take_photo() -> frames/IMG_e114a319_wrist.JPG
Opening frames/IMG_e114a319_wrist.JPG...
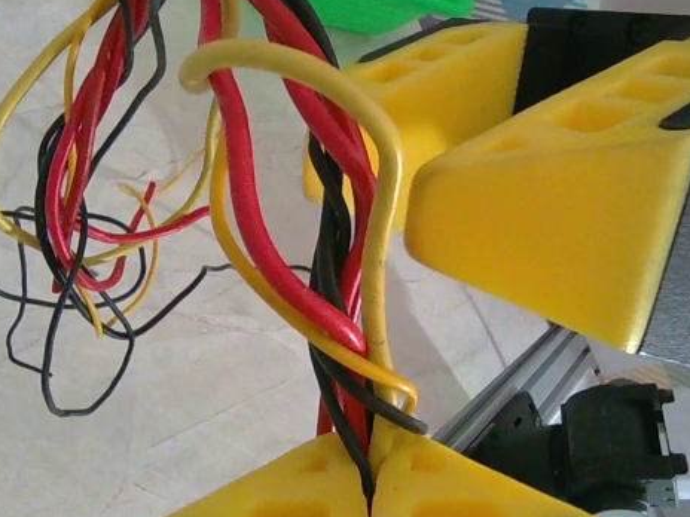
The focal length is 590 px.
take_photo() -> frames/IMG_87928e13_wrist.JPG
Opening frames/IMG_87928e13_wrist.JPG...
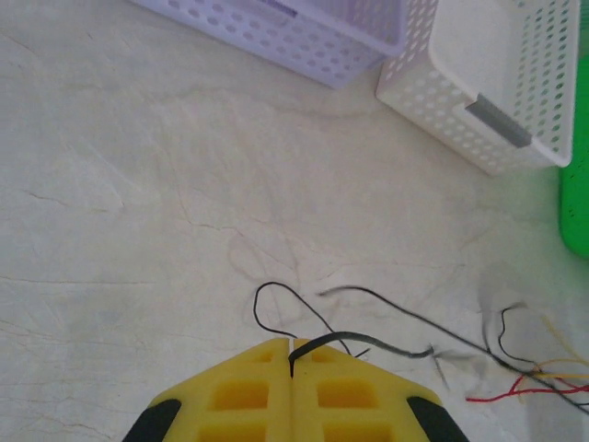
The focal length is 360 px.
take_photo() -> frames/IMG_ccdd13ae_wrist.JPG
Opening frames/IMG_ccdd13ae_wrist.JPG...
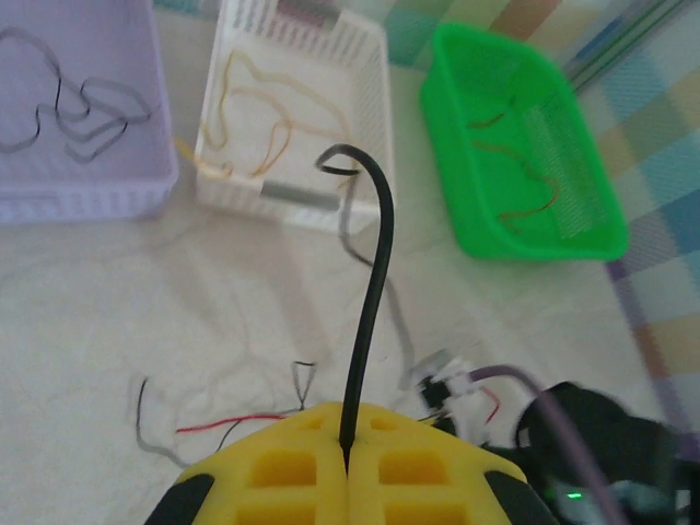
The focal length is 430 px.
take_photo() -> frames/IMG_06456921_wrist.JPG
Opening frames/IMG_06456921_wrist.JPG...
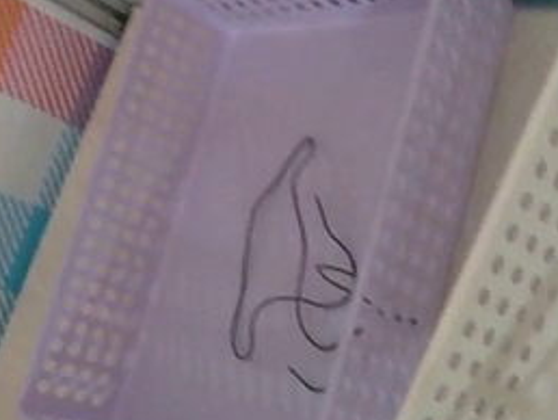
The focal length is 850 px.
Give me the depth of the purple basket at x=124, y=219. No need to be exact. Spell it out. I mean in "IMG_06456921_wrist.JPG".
Twenty-four inches.

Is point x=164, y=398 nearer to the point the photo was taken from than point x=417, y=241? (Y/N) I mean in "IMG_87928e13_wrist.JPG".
Y.

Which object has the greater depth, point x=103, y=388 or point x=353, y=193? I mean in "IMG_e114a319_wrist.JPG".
Point x=103, y=388.

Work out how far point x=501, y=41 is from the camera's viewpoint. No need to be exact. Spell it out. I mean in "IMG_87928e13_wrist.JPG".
Twenty inches.

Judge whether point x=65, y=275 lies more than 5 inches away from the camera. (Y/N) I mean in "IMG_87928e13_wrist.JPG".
Y.

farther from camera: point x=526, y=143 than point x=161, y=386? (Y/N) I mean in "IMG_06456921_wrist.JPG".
N.

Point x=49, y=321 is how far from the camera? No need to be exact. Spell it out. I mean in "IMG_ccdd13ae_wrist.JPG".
Fourteen inches.

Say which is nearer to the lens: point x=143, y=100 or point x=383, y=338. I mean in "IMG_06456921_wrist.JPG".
Point x=383, y=338.

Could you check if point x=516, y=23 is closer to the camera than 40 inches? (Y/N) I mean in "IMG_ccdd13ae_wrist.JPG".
Y.

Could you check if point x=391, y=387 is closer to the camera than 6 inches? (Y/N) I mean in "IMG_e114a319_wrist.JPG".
Y.

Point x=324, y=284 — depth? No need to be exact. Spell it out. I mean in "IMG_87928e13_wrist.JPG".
Twelve inches.

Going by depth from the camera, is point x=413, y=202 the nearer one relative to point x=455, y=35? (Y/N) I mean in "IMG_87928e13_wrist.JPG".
Y.

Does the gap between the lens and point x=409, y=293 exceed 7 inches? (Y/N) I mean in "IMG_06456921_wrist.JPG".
Y.

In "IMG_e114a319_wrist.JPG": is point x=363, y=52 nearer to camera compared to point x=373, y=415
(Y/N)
N.

